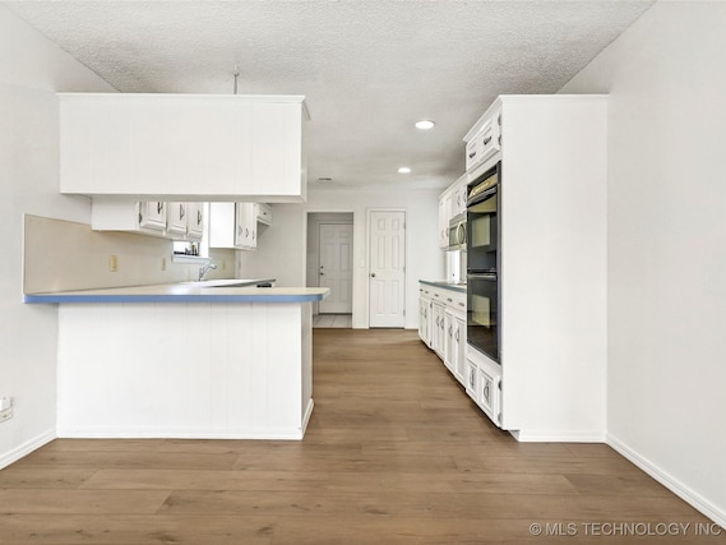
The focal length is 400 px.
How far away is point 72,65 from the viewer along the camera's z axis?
250cm

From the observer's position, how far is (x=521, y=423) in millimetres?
2433

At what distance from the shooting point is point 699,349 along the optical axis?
5.77ft

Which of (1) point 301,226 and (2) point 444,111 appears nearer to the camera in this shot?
(2) point 444,111

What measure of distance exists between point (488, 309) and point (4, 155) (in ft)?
9.44

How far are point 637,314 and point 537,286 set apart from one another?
510mm

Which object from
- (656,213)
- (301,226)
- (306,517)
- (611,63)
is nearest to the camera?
(306,517)

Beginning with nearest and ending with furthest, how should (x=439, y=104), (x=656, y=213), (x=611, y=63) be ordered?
(x=656, y=213)
(x=611, y=63)
(x=439, y=104)

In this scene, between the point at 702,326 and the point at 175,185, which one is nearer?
the point at 702,326

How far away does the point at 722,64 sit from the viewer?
1.66 meters

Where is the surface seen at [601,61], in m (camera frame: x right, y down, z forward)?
(1.46, -1.29, 2.50)

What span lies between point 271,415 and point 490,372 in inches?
56.1

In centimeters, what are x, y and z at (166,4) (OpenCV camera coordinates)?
(-99, -134, 200)

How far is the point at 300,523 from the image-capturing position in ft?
5.27

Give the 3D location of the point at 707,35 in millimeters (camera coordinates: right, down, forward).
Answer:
(1450, -1000, 1729)

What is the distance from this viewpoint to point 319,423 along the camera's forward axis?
267cm

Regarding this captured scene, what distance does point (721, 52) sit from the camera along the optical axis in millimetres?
1664

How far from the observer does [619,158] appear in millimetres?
2309

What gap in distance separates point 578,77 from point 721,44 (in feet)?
3.86

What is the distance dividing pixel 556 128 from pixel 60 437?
3.51 m

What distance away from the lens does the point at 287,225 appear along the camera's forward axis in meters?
6.84

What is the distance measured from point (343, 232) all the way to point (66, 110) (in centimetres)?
661

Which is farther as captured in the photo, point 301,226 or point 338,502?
point 301,226
